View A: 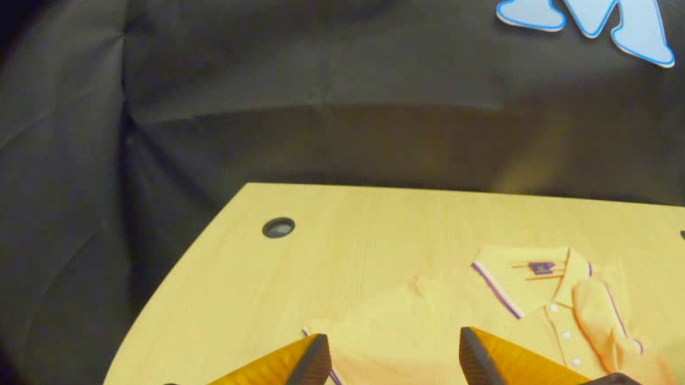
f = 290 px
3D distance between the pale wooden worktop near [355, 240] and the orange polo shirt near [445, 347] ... 23.0 centimeters
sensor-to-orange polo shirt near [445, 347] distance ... 24.5 centimeters
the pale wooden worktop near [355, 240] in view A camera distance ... 43.2 centimeters
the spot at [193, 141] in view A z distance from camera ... 64.6 centimeters
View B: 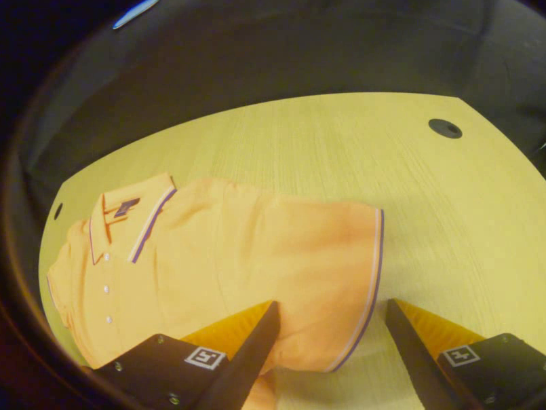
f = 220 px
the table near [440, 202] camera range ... 15.7 centimeters
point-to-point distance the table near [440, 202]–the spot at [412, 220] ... 4.1 centimeters
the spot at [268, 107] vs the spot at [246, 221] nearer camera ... the spot at [246, 221]
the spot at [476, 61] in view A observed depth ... 41.6 centimeters
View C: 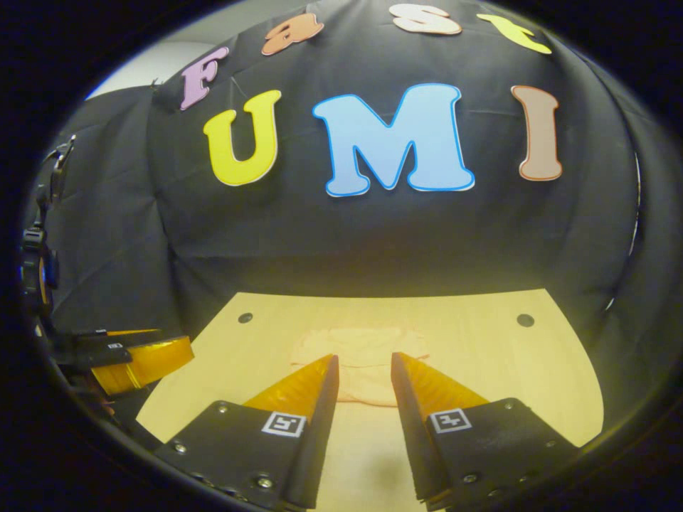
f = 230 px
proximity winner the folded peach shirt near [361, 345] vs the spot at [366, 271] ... the folded peach shirt near [361, 345]
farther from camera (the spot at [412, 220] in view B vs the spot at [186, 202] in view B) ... the spot at [186, 202] in view B
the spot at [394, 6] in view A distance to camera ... 41.4 centimeters
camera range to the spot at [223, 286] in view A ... 36.0 centimeters
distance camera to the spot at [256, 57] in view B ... 32.3 centimeters
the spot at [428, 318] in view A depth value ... 28.6 centimeters
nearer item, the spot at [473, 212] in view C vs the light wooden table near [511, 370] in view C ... the light wooden table near [511, 370] in view C
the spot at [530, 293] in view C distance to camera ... 56.0 centimeters
